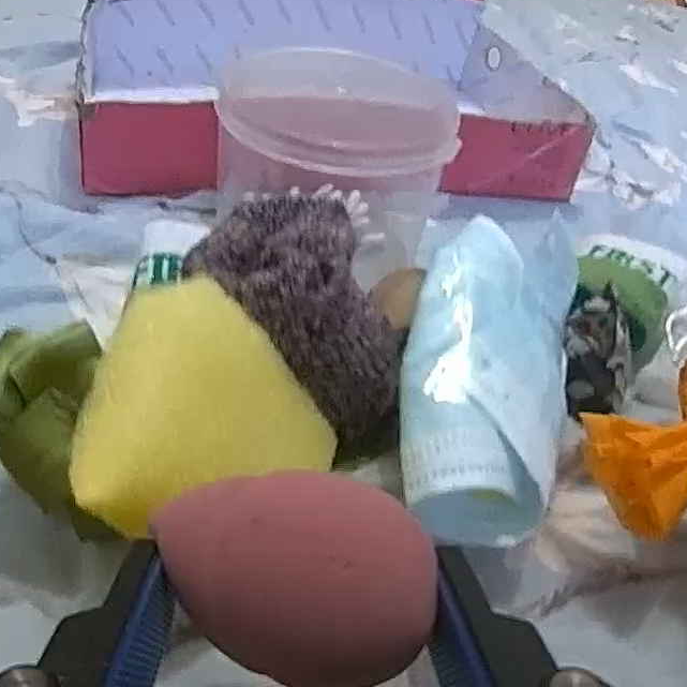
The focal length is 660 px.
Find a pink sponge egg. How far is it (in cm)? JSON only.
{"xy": [303, 581], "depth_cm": 9.8}
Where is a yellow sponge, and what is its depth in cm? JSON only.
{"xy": [191, 399], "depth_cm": 14.3}
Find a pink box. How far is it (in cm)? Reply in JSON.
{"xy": [149, 150], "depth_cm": 27.8}
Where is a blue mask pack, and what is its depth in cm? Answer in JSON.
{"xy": [480, 388], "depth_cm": 18.3}
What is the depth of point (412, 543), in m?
0.103
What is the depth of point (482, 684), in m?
0.079
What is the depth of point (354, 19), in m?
0.403
